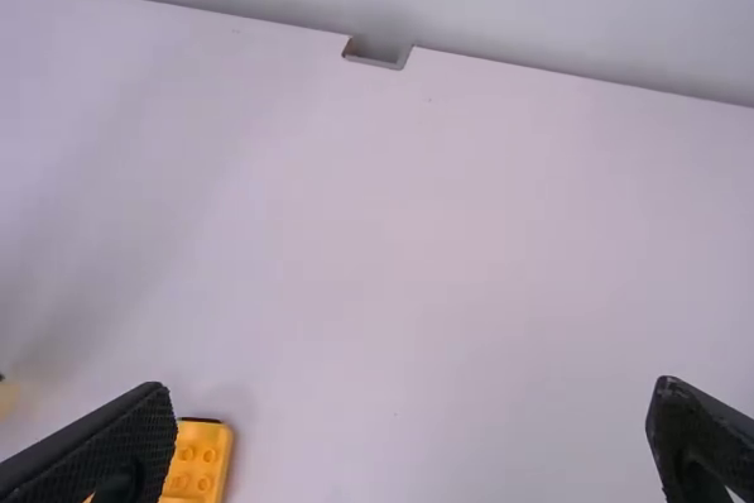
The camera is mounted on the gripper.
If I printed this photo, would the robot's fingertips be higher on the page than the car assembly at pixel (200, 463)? yes
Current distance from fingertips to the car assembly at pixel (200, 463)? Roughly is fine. 0.28 m
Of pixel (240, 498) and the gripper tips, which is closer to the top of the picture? the gripper tips
